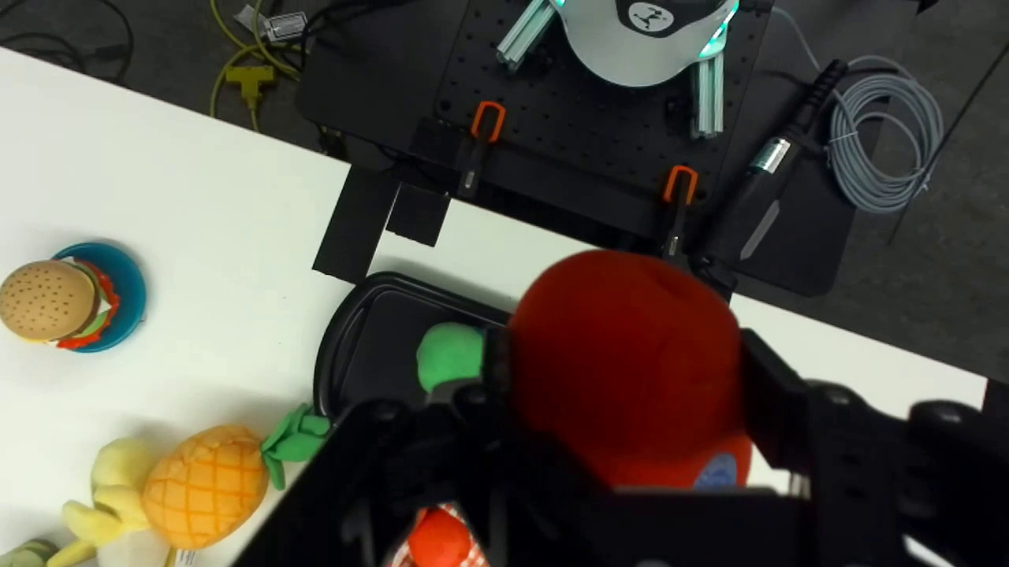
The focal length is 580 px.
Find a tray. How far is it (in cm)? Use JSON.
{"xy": [377, 346], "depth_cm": 54.6}
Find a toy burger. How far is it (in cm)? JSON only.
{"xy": [47, 302], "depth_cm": 47.0}
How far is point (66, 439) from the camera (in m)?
0.526
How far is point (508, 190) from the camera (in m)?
0.611
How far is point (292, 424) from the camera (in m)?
0.506
